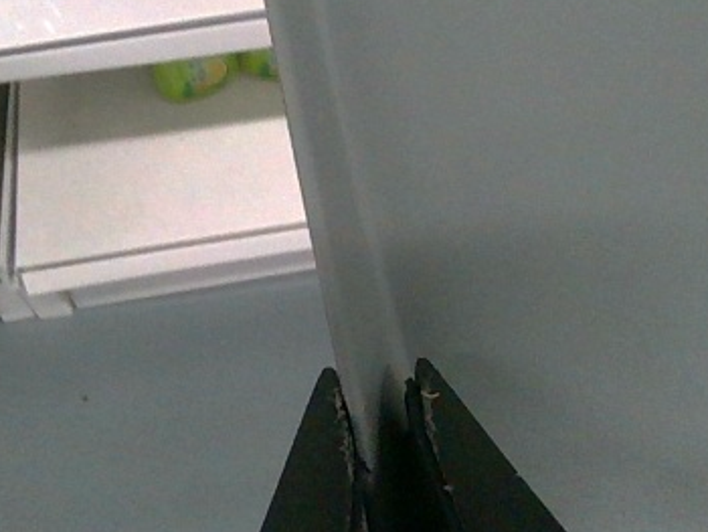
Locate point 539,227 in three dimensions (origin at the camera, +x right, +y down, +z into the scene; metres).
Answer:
(0.026, -0.006, 0.117)

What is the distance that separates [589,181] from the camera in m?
0.120

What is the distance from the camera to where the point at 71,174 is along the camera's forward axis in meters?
0.886

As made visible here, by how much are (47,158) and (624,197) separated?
87.4cm

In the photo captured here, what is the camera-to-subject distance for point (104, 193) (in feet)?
2.874

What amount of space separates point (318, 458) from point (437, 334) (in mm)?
34

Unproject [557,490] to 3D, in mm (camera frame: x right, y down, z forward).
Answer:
(24, 27, 102)

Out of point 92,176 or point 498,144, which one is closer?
point 498,144

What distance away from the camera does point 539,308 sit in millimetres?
111

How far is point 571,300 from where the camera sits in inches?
4.41

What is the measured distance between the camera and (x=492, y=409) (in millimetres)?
105

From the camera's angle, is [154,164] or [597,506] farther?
[154,164]

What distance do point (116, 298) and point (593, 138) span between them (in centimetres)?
93.7

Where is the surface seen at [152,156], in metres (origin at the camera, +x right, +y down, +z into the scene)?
(-0.229, -0.124, 0.899)

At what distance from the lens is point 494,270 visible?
4.50 inches

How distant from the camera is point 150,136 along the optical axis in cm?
91.0

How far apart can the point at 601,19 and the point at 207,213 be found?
0.762 meters

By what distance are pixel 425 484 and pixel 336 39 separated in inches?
3.04

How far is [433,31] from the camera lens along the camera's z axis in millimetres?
133

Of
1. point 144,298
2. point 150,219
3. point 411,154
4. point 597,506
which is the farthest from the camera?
point 144,298

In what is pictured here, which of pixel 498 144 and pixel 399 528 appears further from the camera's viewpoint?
pixel 498 144

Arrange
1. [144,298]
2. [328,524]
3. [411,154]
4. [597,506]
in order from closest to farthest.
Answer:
1. [328,524]
2. [597,506]
3. [411,154]
4. [144,298]

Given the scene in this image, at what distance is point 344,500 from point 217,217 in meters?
0.808
